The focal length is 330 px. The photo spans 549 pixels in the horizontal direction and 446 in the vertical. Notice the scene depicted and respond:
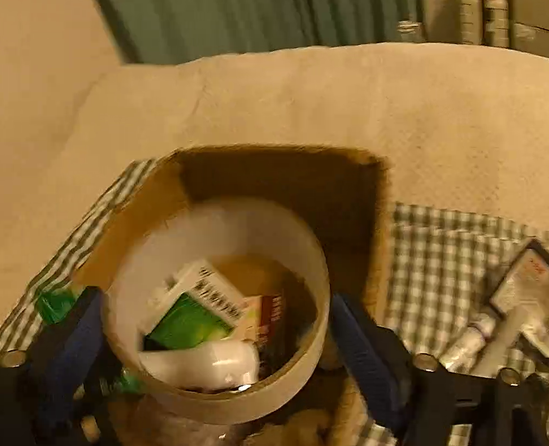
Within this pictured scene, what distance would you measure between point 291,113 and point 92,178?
1.293 ft

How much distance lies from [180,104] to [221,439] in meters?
0.582

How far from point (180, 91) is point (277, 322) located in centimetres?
54.5

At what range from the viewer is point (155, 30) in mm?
969

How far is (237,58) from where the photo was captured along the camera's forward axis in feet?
2.180

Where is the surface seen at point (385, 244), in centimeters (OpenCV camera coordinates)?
(7.2, 1.4, 20.8)

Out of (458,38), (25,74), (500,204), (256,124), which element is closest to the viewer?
(500,204)

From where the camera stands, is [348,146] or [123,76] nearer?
[348,146]

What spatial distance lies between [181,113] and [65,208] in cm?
29.5

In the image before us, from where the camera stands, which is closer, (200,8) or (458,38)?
(200,8)

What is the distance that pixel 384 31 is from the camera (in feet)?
6.141

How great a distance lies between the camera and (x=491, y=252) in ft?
1.047

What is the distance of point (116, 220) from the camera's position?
0.916 feet

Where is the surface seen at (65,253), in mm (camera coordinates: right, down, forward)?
(-337, 55, 466)

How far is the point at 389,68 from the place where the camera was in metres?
0.492

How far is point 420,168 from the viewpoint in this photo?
0.395m

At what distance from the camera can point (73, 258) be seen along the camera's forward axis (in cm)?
45.3
